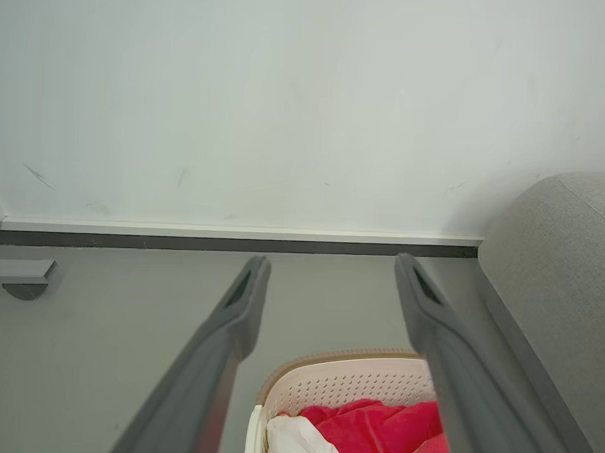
depth of the spot at pixel x=267, y=234: 728 millimeters
viewer distance to the spot at pixel x=285, y=109: 561 millimeters
depth to the spot at pixel x=229, y=212: 696 millimeters
proximity winner the spot at pixel x=200, y=270 vs the spot at pixel x=113, y=30: The spot at pixel x=113, y=30
the spot at pixel x=324, y=228 distance from viewpoint: 737 millimeters
the spot at pixel x=585, y=78 z distance from camera: 536 millimeters
